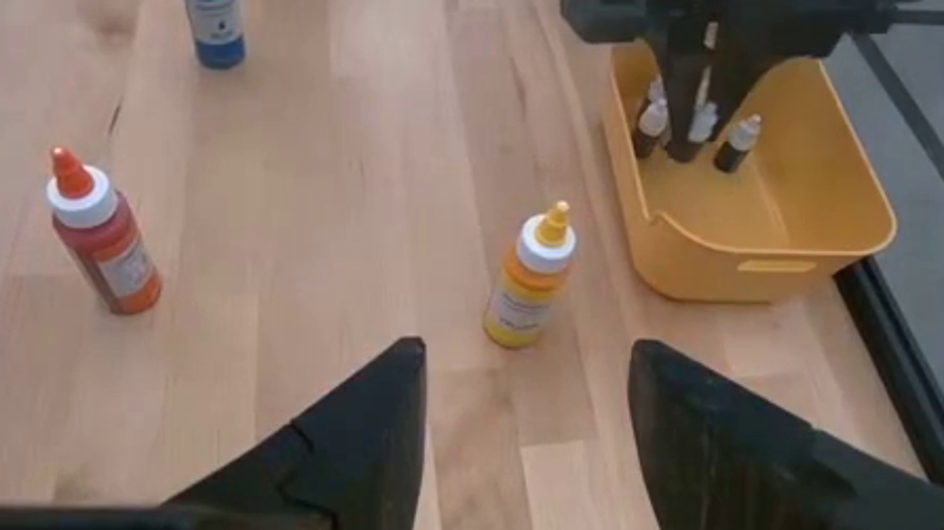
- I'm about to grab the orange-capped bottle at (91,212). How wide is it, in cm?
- My estimate is 3.3 cm.
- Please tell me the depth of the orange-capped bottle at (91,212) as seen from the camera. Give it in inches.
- About 12.4 in from the camera.
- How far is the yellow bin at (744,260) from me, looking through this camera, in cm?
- About 38.4 cm.
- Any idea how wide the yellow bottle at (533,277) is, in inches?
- Roughly 1.2 in.
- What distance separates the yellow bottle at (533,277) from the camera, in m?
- I'd say 0.345 m.
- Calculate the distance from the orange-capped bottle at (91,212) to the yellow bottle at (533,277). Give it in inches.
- My estimate is 8.3 in.
